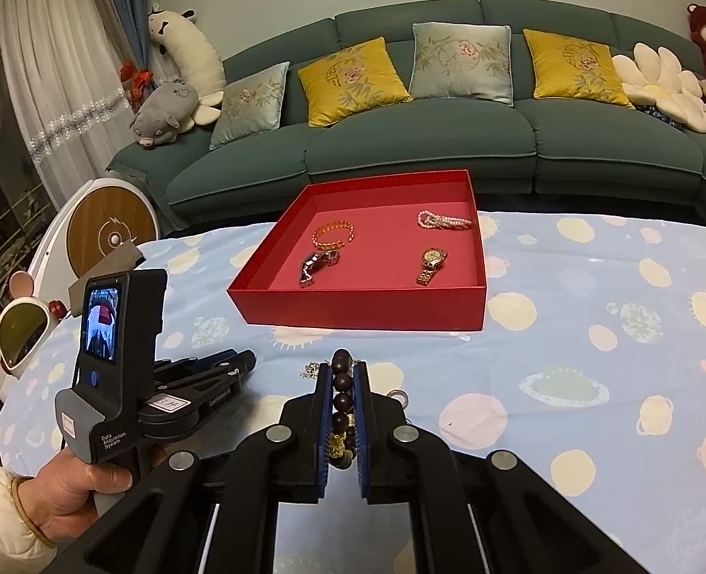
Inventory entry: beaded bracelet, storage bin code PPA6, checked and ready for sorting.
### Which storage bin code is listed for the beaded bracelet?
The storage bin code listed is PPA6.

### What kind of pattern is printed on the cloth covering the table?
It has a pattern of planets and rounded spots.

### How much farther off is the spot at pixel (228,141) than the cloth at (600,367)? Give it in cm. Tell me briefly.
It's 113.0cm farther away.

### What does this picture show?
A gripper holds a string of dark beads over a patterned tablecloth, with a red box of jewellery ahead and a sofa with cushions behind.

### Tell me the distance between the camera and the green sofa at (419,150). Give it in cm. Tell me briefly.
82.6cm, roughly.

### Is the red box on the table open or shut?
Open at the top

